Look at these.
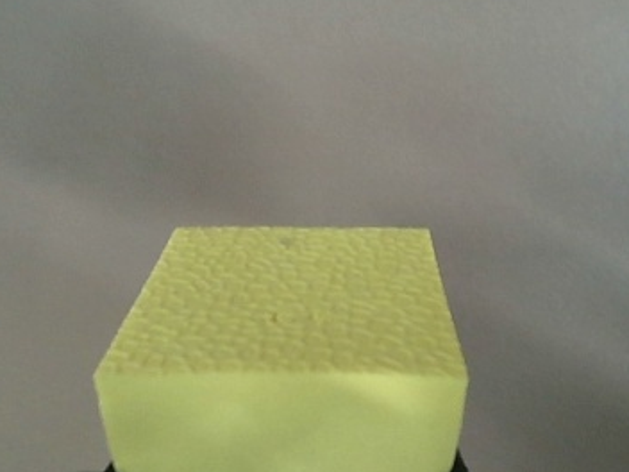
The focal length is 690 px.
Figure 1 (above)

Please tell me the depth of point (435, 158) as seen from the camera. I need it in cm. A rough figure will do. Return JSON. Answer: {"estimate_cm": 28}
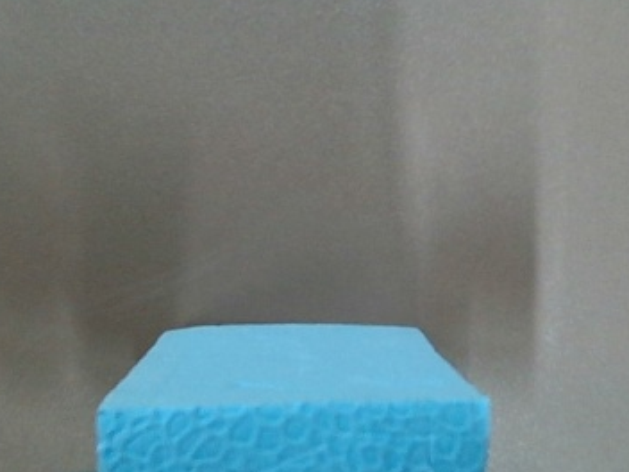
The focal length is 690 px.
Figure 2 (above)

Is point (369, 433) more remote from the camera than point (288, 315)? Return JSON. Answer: {"estimate": false}
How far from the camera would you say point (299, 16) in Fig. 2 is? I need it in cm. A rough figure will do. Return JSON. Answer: {"estimate_cm": 15}
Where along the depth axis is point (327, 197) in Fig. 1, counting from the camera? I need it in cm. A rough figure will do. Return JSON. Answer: {"estimate_cm": 29}
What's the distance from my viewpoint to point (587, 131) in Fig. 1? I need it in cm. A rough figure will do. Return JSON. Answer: {"estimate_cm": 27}
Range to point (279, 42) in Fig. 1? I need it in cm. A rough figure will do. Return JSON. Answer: {"estimate_cm": 27}
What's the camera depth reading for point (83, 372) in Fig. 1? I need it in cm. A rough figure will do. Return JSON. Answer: {"estimate_cm": 34}
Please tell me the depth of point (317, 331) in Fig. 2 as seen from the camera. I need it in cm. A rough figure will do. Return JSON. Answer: {"estimate_cm": 15}
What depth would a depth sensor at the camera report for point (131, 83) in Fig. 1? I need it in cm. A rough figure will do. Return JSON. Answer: {"estimate_cm": 28}
